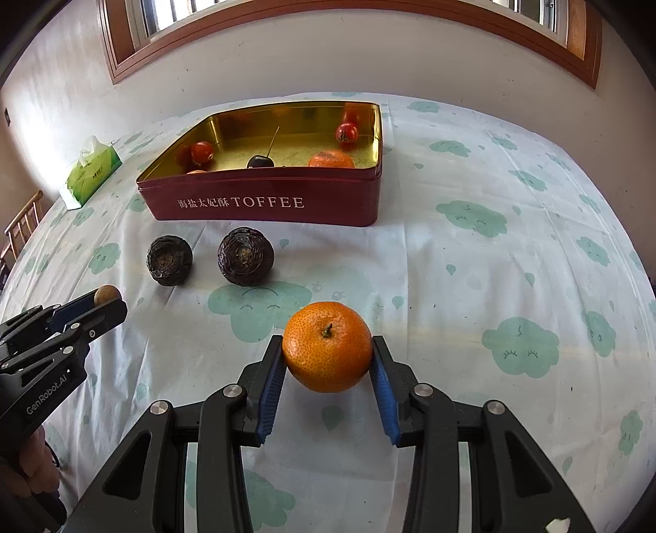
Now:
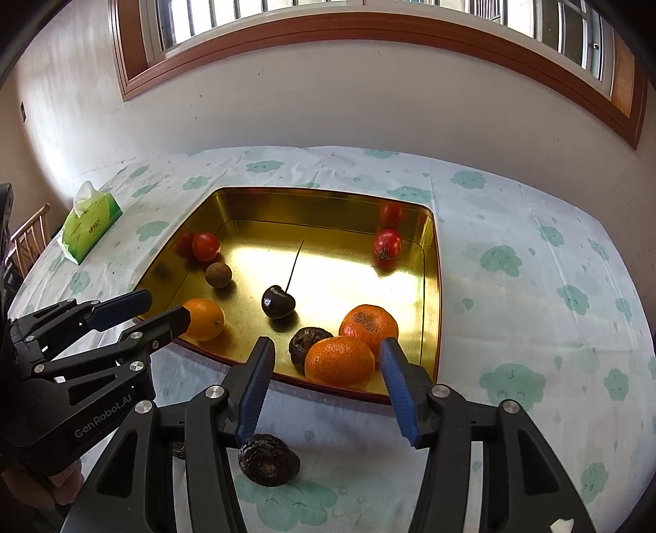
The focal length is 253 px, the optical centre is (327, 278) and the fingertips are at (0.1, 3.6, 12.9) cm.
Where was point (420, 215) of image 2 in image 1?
[371, 111]
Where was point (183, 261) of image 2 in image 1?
[182, 168]
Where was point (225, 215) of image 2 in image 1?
[217, 137]
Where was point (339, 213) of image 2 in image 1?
[309, 120]
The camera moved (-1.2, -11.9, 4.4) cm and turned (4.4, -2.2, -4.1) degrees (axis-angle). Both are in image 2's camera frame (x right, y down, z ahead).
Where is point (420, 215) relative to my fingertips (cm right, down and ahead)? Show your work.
Same point in image 1: (371, 111)
Lens distortion: too large to triangulate
Estimated depth ≈ 22.3 cm
Right of the camera ≈ 8.9 cm
Down from the camera ≈ -5.9 cm
Offset = (right, down, depth) - fingertips = (8.9, -5.9, 22.3) - (0.1, 3.6, 12.9) = (8.8, -9.5, 9.4) cm
If I closed now, would that point be between the fingertips? no
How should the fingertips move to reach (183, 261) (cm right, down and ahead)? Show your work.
Same point in image 1: (182, 168)
Lens distortion: too large to triangulate
Estimated depth ≈ 23.1 cm
Right of the camera ≈ -14.9 cm
Down from the camera ≈ -1.7 cm
Offset = (right, down, depth) - fingertips = (-14.9, -1.7, 23.1) - (0.1, 3.6, 12.9) = (-15.0, -5.3, 10.2) cm
If I closed now, would that point be between the fingertips? no
